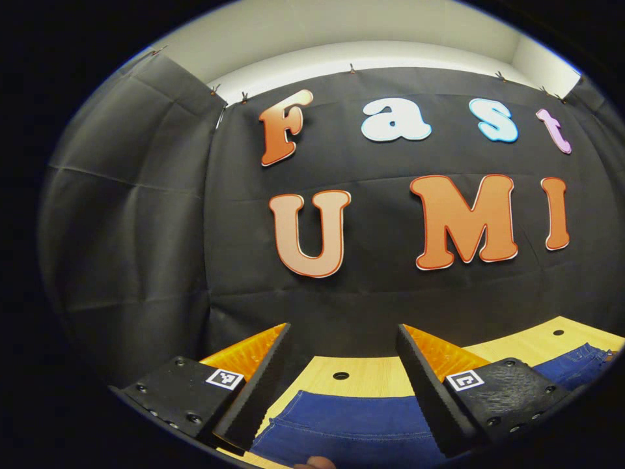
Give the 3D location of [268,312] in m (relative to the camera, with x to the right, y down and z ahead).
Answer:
(-0.181, 0.341, 0.753)

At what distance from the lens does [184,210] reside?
76.8cm

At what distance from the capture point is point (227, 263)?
796mm

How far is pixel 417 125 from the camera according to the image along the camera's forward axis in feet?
1.738

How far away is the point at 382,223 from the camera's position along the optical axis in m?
0.597

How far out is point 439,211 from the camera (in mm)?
520

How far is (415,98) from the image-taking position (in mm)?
537

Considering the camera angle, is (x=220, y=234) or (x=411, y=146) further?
(x=220, y=234)

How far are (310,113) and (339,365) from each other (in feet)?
3.677

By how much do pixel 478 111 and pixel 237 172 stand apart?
0.990 meters

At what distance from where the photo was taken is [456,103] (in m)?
0.472

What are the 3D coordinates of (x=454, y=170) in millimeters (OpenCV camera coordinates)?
(425, -227, 500)

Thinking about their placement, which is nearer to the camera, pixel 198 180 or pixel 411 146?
pixel 411 146

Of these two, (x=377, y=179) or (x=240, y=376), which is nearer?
(x=240, y=376)

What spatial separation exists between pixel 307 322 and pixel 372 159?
2.274 feet

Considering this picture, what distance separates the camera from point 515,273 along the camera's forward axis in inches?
17.78

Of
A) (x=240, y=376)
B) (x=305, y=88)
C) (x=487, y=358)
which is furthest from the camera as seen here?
(x=305, y=88)

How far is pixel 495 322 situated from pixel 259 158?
3.916ft

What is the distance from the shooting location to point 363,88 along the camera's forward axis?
0.617 m

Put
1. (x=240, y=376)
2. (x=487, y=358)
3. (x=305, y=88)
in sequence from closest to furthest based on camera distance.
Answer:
(x=240, y=376)
(x=487, y=358)
(x=305, y=88)

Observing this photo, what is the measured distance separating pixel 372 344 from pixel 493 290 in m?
0.497

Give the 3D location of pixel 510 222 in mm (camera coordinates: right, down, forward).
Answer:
(625, -49, 442)

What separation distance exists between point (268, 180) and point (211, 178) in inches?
12.71
